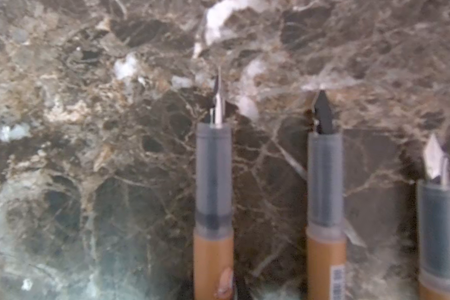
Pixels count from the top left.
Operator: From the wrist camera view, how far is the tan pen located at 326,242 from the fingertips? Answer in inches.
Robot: Approx. 1.6 in.
